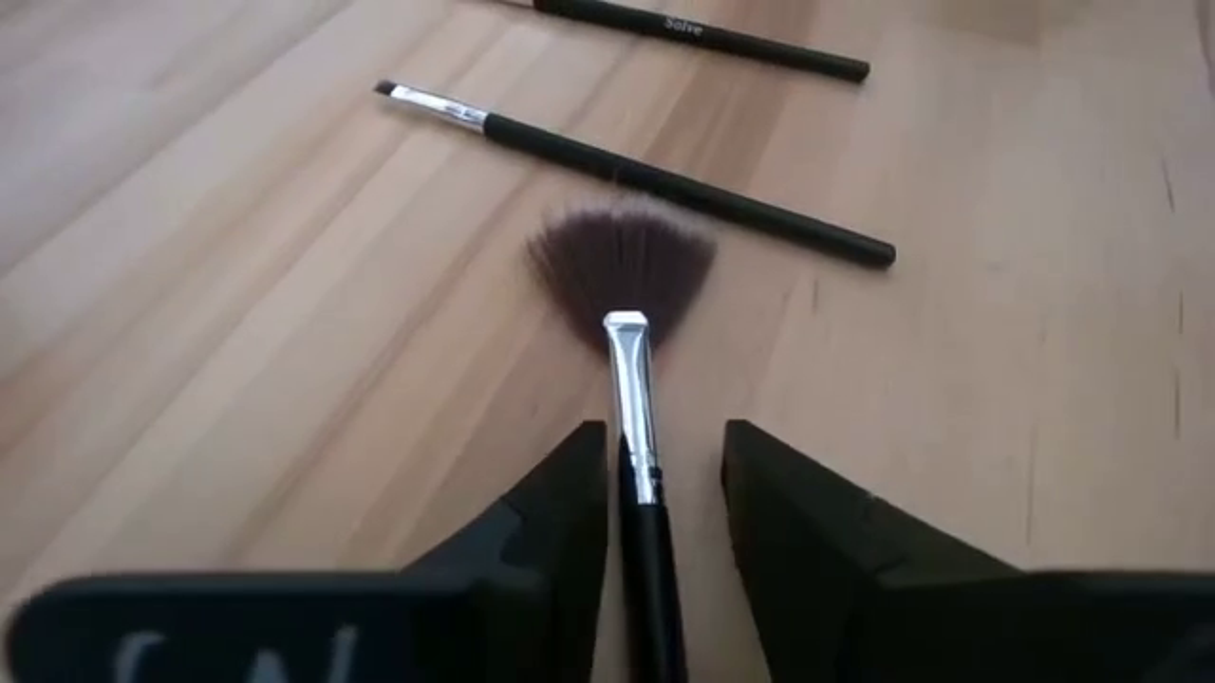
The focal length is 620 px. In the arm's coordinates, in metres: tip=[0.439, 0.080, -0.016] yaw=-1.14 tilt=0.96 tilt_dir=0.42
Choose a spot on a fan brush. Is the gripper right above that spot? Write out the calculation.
Fan brush: at (627, 331)
Spot straight below the gripper: (669, 453)
Offset right in the image ≈ -0.008 m
Offset up in the image ≈ 0.015 m
Image right, in the arm's axes = (cos(yaw), sin(yaw)) = (cos(-1.14), sin(-1.14)) = (0.418, -0.909)
Image up, in the arm's axes = (-sin(yaw), cos(yaw)) = (0.909, 0.418)
Move = offset right × image right + offset up × image up = -0.008 × (0.418, -0.909) + 0.015 × (0.909, 0.418) = (0.010, 0.014) m
New position = tip + move = (0.439, 0.080) + (0.010, 0.014) = (0.449, 0.094) m
Distance to move = √(0.010² + 0.014²) = 0.017 m
Lined up (within 0.02 m)? 0.017 < 0.02, so yes
